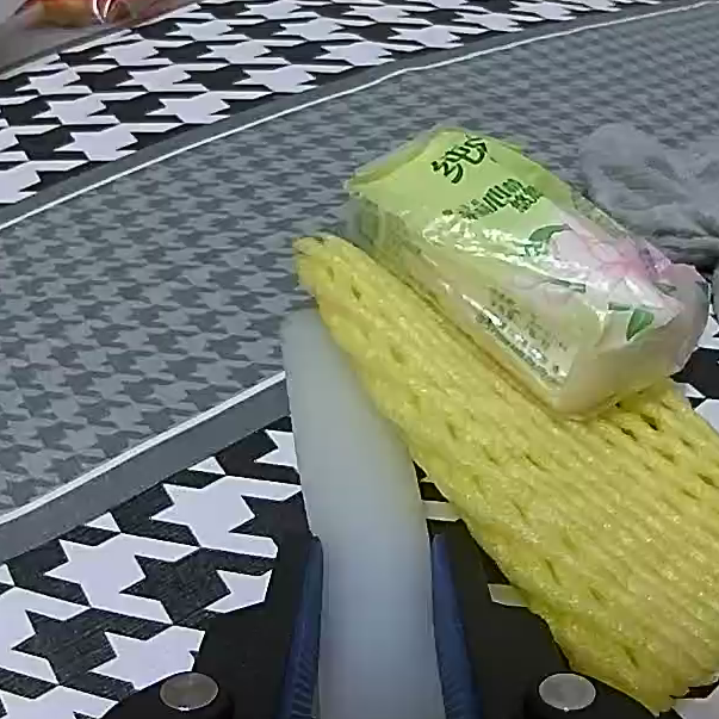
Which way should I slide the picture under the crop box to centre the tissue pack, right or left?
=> left
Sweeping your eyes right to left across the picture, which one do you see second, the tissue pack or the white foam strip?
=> the white foam strip
